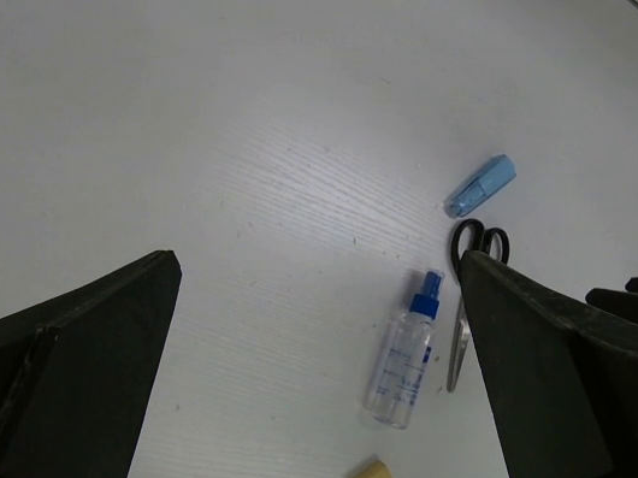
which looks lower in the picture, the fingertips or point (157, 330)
point (157, 330)

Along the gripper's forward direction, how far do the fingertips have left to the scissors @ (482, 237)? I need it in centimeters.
approximately 17.5cm

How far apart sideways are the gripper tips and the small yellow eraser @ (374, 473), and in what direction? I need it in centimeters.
3.6cm to the right

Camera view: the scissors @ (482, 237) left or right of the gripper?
right

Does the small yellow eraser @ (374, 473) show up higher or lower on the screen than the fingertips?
lower

